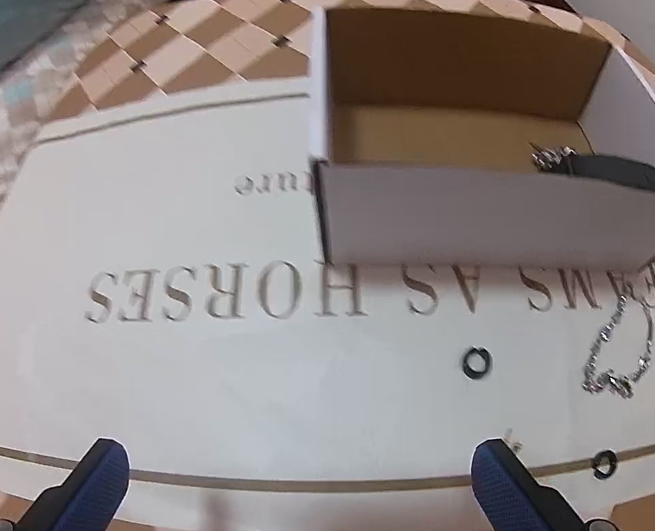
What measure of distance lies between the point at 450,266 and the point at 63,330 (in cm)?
20.1

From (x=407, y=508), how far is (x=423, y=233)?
0.112 metres

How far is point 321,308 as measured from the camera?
7.34 inches

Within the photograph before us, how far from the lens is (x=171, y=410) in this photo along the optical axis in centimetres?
16.7

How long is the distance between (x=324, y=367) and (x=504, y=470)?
0.315 ft

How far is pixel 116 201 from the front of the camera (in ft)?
0.742

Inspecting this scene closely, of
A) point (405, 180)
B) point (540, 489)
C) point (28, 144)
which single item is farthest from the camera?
point (28, 144)

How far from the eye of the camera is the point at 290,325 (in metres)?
0.183

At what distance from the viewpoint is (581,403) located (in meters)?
0.159

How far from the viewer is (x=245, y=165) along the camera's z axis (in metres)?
0.231

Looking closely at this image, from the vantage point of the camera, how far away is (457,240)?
0.174 metres

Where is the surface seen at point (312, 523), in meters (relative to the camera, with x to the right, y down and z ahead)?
(-0.005, 0.101, 0.142)

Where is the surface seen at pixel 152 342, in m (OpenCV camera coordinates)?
(-0.082, 0.035, 0.183)

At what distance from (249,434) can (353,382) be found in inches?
1.93

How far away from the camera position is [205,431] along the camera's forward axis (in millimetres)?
162

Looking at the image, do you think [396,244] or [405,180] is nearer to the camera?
[405,180]

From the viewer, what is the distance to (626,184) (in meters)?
0.150

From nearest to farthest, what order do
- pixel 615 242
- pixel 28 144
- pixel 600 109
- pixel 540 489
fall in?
1. pixel 540 489
2. pixel 615 242
3. pixel 600 109
4. pixel 28 144

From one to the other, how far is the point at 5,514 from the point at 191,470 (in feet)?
0.387

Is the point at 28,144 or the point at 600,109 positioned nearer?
the point at 600,109

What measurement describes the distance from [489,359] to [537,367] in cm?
2.4

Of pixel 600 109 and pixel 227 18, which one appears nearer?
pixel 600 109

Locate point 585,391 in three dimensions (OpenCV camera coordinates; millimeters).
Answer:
(121, 53, 161)
